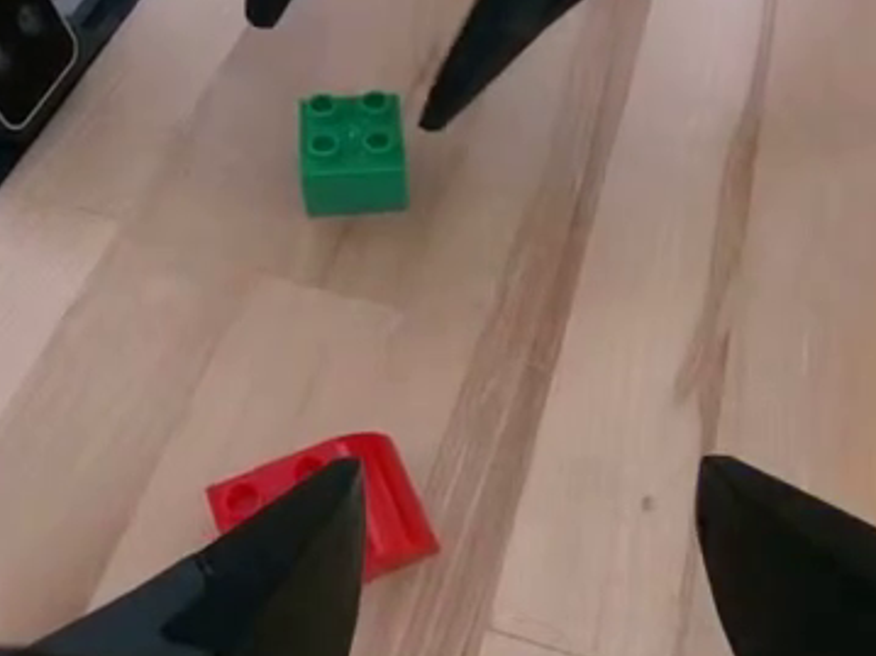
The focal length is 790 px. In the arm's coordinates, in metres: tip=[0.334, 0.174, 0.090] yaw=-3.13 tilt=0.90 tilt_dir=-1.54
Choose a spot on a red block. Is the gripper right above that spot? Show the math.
Red block: pixel (403, 542)
Where the gripper would land: (504, 625)
Error right in the picture ≈ -0.024 m
Error up in the picture ≈ 0.016 m
Picture right, in the arm's axes = (cos(yaw), sin(yaw)) = (cos(-3.13), sin(-3.13)) = (-1.000, -0.012)
Picture up, in the arm's axes = (-sin(yaw), cos(yaw)) = (0.012, -1.000)
Move = error right · picture right + error up · picture up = -0.024 · (-1.000, -0.012) + 0.016 · (0.012, -1.000) = (0.024, -0.016) m
New position = tip + move = (0.334, 0.174) + (0.024, -0.016) = (0.358, 0.158) m
Distance to move = √(0.024² + (-0.016)²) = 0.029 m
Lined up (within 0.02 m)? 0.029 ≥ 0.02, so no
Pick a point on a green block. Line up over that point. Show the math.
Green block: pixel (355, 140)
Where the gripper would land: (504, 625)
Error right in the picture ≈ -0.041 m
Error up in the picture ≈ 0.131 m
Picture right, in the arm's axes = (cos(yaw), sin(yaw)) = (cos(-3.13), sin(-3.13)) = (-1.000, -0.012)
Picture up, in the arm's axes = (-sin(yaw), cos(yaw)) = (0.012, -1.000)
Move = error right · picture right + error up · picture up = -0.041 · (-1.000, -0.012) + 0.131 · (0.012, -1.000) = (0.043, -0.131) m
New position = tip + move = (0.334, 0.174) + (0.043, -0.131) = (0.377, 0.043) m
Distance to move = √(0.043² + (-0.131)²) = 0.138 m
Lined up already (within 0.02 m)? 0.138 ≥ 0.02, so no
